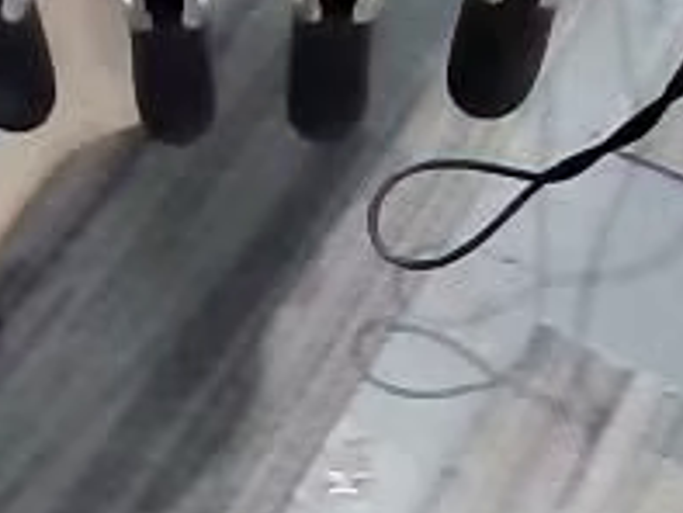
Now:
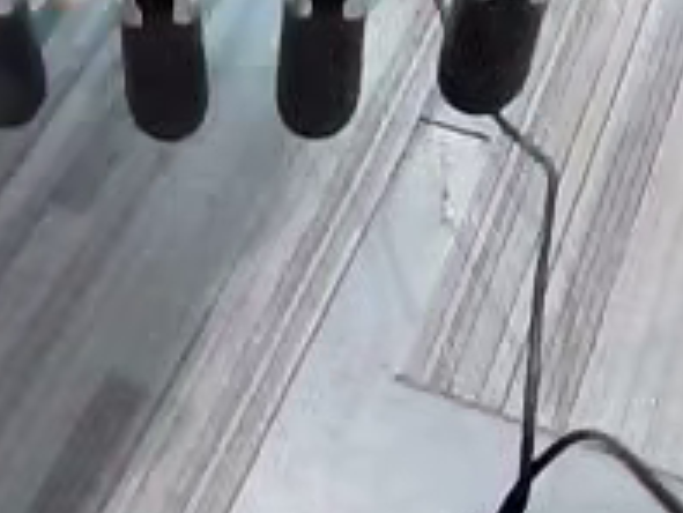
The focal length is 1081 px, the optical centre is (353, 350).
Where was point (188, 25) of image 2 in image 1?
on the gripper
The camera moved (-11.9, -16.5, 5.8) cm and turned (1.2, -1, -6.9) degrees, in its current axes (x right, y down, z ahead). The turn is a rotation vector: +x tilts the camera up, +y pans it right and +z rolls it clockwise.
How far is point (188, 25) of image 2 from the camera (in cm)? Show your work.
Match in image 1: it moves with the camera, so can't triangulate
Depth by eye ≈ 16.1 cm
